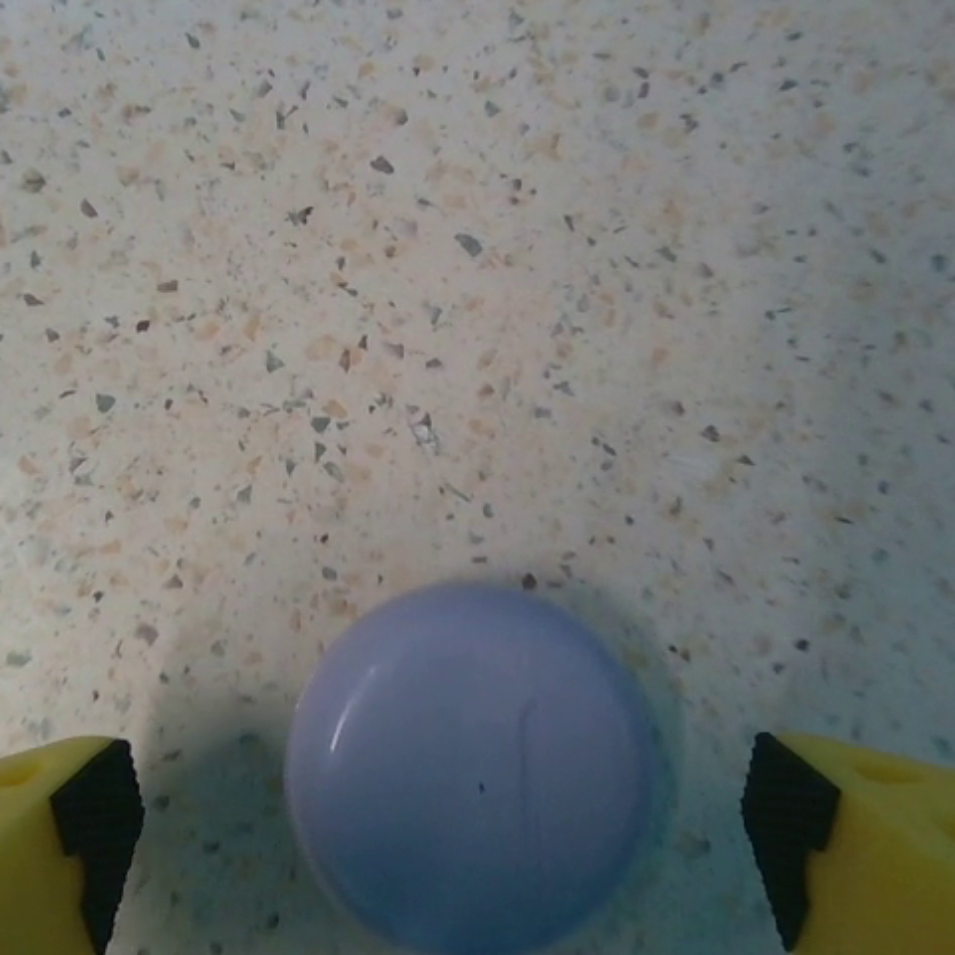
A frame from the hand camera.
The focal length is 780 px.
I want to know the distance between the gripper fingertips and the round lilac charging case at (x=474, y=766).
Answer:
0.8 centimeters.
